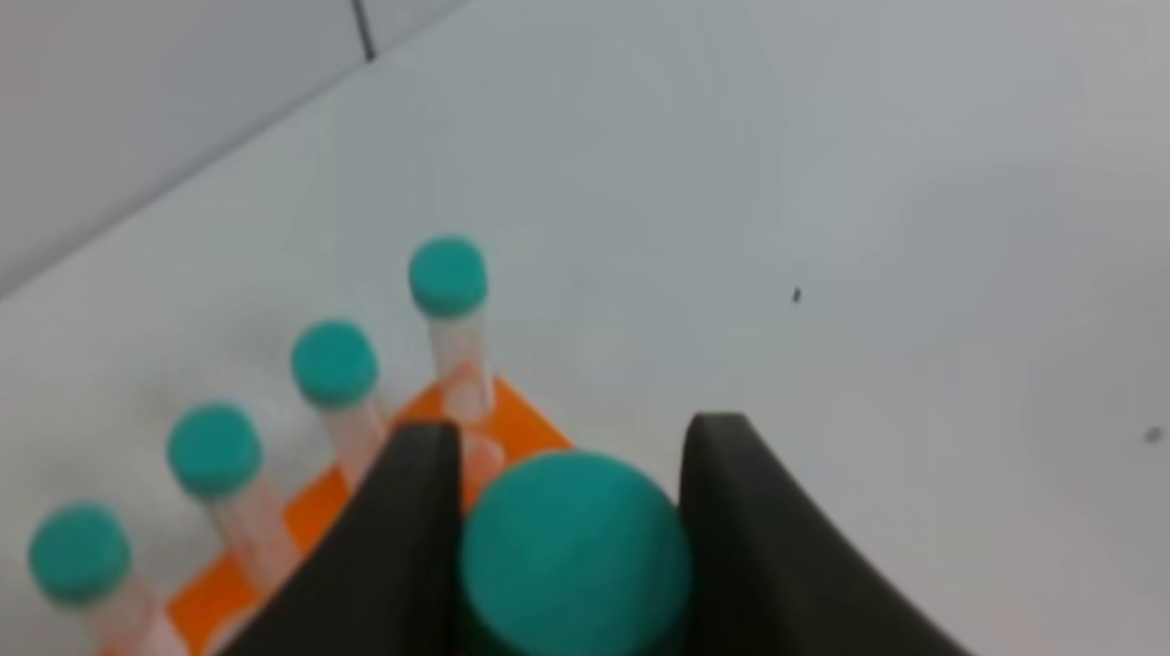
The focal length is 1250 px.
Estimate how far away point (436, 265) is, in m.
0.323
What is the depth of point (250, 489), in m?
0.290
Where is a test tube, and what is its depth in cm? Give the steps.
Position in the image: (572, 578)
Opposite edges: (459, 570), (692, 570)
Size in pixels = 692 - 459 = 233 px
Actual size ≈ 2.0 cm
Depth = focal length × actual size / size in pixels = 1250 × 2.0 / 233 = 10.7 cm
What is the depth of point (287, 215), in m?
0.491
